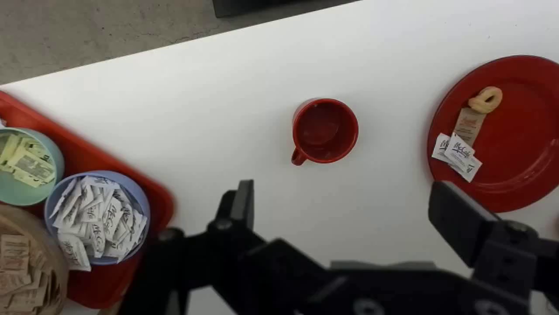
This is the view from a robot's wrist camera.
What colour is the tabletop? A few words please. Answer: White
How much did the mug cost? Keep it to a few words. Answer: Can't tell from the photo
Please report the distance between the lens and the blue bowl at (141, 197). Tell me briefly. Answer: Somewhere near 19.4 in.
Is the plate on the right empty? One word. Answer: No
